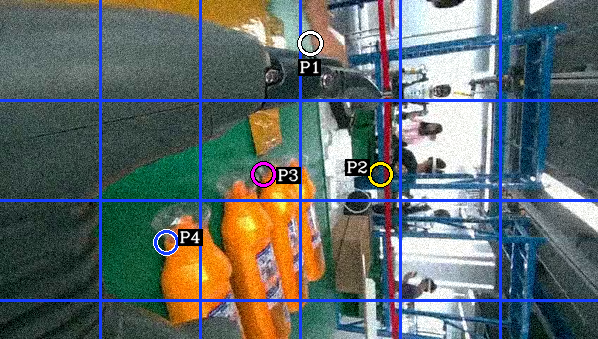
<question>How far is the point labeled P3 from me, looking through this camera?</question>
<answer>Around 54.9 cm.</answer>
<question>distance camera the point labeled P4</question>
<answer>About 32.9 cm.</answer>
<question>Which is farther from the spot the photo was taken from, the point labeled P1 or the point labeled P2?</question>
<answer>The point labeled P2 lies farther out.</answer>
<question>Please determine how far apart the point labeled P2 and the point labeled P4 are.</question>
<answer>Just about 242.1 cm.</answer>
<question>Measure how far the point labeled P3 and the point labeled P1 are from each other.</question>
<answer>The distance is about 51.4 cm.</answer>
